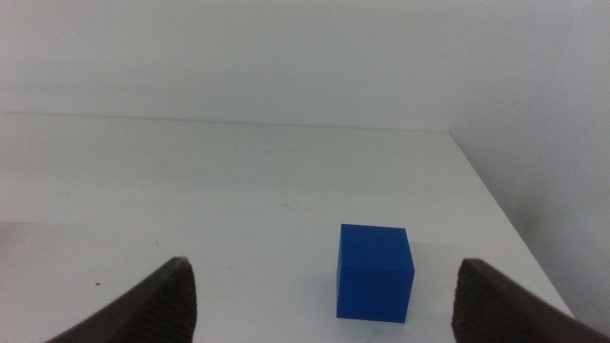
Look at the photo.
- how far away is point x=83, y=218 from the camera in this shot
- 41.5 centimetres.
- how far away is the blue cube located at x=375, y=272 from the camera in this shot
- 28.6 centimetres.
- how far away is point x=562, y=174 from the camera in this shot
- 58.2 centimetres.
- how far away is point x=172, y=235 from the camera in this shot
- 39.6 centimetres.
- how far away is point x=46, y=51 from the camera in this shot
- 61.1 centimetres.
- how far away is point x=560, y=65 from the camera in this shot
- 59.9 centimetres.
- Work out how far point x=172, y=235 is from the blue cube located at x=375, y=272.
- 19.9 centimetres.
